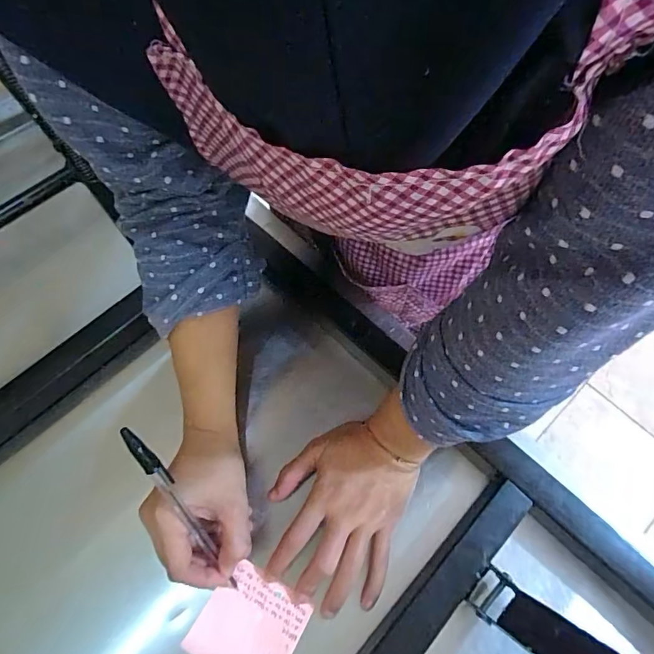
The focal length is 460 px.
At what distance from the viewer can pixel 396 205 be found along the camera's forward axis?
17.0cm

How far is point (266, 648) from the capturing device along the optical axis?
1.150ft

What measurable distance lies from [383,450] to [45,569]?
30.9cm

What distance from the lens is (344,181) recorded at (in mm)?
170

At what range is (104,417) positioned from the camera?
0.443m

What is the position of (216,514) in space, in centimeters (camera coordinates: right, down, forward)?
(-8.2, 14.0, 34.3)

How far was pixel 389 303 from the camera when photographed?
50.0cm

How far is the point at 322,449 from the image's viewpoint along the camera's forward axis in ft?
1.282

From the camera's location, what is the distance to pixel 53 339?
50.9 cm

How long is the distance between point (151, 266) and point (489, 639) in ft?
1.267

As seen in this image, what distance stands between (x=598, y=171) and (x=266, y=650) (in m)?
0.381

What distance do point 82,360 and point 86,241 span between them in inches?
6.29

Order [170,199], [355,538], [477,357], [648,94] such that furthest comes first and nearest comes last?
[355,538], [170,199], [477,357], [648,94]

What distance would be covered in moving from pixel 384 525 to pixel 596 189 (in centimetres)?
29.9

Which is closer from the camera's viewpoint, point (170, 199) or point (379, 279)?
point (170, 199)

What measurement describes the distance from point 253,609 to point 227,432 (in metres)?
0.140

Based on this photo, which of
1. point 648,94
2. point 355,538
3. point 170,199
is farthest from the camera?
point 355,538

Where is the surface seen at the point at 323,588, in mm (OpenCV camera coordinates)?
(-3, 212, 373)

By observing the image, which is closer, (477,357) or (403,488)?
(477,357)

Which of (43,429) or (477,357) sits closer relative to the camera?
(477,357)

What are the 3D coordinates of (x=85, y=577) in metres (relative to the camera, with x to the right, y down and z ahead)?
(-0.213, 0.220, 0.406)

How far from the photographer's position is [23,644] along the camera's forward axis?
0.373m

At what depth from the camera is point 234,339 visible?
38.8 cm
